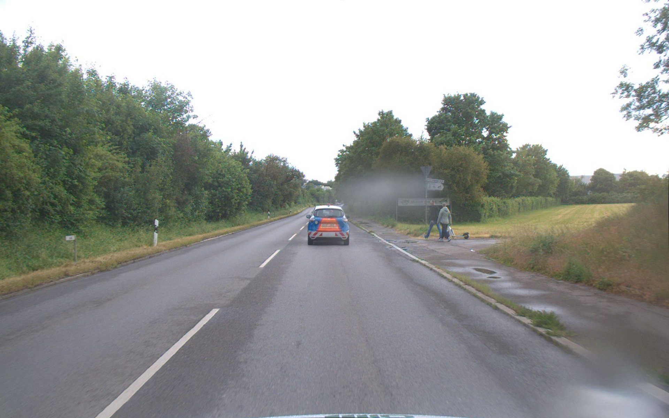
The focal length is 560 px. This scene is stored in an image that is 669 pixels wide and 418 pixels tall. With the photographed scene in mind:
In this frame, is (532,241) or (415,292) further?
(532,241)

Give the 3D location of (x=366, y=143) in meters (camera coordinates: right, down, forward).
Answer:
(3.67, -8.30, 78.76)

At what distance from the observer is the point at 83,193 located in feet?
78.3

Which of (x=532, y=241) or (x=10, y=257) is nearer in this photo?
(x=532, y=241)

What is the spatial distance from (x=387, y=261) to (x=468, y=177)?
119 feet

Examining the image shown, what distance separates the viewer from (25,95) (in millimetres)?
20874

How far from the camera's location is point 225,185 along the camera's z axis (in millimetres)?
47531

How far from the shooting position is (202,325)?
7.19 meters

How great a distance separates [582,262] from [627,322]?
3.91 meters

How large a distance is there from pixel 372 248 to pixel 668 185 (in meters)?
10.1

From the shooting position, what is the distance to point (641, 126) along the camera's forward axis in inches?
638

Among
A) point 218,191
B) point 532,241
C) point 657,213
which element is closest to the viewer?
point 657,213

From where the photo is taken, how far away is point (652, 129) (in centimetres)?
1731

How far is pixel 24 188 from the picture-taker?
61.0ft

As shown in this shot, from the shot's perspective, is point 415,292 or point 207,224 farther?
point 207,224

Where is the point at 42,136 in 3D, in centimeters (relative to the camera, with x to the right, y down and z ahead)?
(-1145, -254, 2166)

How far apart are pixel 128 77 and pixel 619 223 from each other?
1386 inches

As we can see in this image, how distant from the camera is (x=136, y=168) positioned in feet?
95.1

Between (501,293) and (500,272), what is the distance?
333cm

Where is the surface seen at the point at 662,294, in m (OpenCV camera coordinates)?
(4.83, 1.26, 8.42)

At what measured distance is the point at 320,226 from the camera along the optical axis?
71.9 feet

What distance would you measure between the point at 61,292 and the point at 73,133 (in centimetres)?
1302

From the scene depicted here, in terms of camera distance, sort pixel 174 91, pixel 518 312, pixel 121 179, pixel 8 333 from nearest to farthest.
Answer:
pixel 8 333
pixel 518 312
pixel 121 179
pixel 174 91
